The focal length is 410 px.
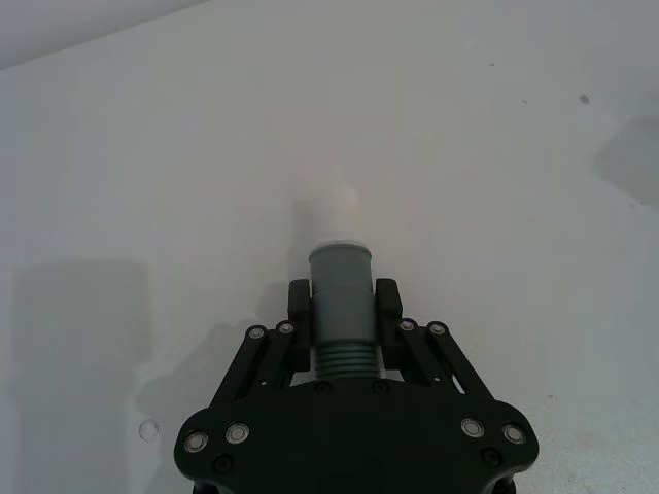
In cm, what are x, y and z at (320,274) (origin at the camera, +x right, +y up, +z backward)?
(-0.3, -1.0, -16.1)

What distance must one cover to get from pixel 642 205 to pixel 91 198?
0.279 m

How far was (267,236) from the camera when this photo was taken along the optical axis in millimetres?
202

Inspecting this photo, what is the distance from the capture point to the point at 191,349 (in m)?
0.185

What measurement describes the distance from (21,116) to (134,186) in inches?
3.60

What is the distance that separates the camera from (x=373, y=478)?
0.271ft

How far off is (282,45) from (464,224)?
0.156 metres

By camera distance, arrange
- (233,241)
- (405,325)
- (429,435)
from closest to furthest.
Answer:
(429,435) → (405,325) → (233,241)

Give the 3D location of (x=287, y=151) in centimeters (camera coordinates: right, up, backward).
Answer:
(-2.2, 5.2, -21.9)

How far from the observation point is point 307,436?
0.305 feet

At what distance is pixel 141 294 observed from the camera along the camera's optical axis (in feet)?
0.636

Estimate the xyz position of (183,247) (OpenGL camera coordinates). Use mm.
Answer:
(-72, 1, -201)

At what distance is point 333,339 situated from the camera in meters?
0.145

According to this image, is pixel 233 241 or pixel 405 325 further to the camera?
pixel 233 241

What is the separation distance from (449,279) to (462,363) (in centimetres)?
6.1

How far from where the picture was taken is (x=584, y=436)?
0.518 ft

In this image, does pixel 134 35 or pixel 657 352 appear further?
pixel 134 35

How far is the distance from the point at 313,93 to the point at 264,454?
0.196 meters

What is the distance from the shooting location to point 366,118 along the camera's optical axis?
8.74 inches

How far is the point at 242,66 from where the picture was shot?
24.3 centimetres

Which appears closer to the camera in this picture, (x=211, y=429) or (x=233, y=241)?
(x=211, y=429)

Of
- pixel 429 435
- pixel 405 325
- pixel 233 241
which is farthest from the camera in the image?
pixel 233 241
